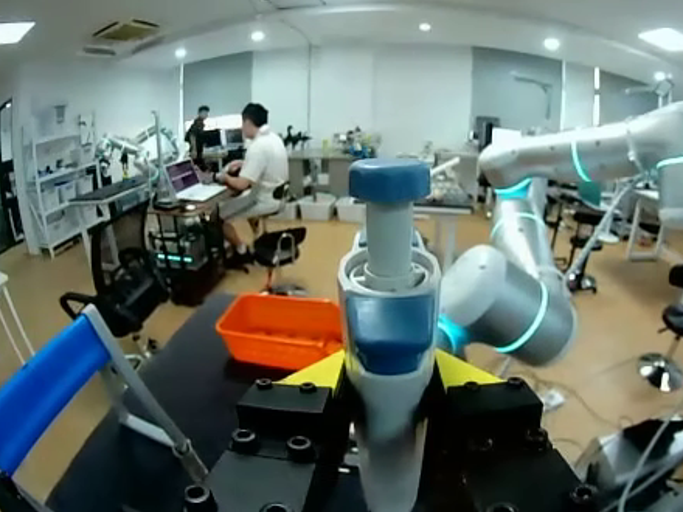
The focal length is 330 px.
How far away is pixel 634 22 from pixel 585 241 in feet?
8.418

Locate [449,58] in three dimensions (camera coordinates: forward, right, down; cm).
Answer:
(437.3, 165.1, -316.0)

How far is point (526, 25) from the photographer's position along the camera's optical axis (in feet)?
8.871

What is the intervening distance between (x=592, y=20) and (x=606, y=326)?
3.283 metres

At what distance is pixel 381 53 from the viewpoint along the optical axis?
4523 mm

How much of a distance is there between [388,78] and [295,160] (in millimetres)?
2143

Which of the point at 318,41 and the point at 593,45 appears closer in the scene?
the point at 593,45

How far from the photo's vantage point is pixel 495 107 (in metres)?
4.554

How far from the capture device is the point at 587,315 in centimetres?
187.6

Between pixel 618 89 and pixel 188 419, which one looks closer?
pixel 188 419

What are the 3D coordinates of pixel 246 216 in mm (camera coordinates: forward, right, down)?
(2613, -786, -311)

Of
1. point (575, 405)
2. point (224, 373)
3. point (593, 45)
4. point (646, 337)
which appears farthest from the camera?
point (593, 45)

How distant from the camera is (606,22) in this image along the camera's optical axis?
6.630 feet

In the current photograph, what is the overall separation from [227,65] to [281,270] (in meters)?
4.571

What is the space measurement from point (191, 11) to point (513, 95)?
4918mm

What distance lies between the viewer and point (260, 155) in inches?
93.66

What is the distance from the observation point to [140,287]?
138.3 cm

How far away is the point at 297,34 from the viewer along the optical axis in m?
4.081

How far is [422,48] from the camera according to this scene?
438.7 centimetres

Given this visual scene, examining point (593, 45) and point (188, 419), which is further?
point (593, 45)

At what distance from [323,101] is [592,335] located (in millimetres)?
4923

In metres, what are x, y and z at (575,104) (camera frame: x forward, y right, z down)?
(4.183, 3.970, -2.579)

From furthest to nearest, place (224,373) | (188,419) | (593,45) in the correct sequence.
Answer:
(593,45) > (224,373) > (188,419)
